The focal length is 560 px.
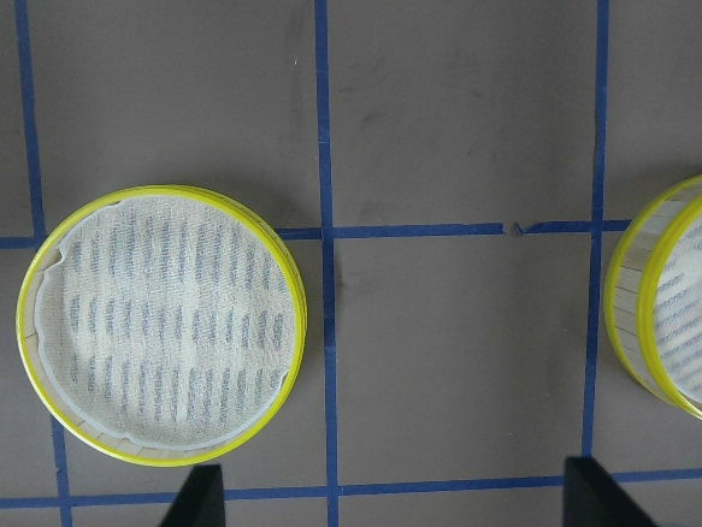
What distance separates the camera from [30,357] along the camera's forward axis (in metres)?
0.43

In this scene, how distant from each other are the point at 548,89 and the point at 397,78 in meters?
0.13

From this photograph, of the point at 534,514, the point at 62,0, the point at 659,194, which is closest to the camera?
the point at 62,0

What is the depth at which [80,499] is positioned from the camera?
50.6 cm

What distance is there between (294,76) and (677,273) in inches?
14.48

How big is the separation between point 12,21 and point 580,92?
0.48m

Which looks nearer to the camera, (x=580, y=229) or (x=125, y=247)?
(x=125, y=247)

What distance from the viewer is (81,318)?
45.8 cm

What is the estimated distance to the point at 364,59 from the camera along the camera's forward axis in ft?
1.53

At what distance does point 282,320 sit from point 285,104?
7.18 inches

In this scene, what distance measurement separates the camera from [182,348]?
46.7cm

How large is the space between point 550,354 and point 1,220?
0.49m

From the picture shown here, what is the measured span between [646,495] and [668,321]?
178mm

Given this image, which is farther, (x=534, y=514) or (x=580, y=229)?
(x=534, y=514)

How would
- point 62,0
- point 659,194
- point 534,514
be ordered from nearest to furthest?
point 62,0, point 659,194, point 534,514

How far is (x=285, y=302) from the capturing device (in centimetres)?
46.4

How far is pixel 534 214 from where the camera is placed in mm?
490

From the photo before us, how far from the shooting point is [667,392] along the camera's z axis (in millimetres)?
457

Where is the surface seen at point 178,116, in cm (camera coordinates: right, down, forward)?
(-14.4, -12.4, 46.7)

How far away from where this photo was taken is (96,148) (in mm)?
467

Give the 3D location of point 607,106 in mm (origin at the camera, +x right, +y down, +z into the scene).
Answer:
(222, -136, 480)

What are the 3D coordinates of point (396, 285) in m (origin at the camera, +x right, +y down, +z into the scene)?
(0.041, 0.020, 0.493)

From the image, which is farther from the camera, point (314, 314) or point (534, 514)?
point (534, 514)
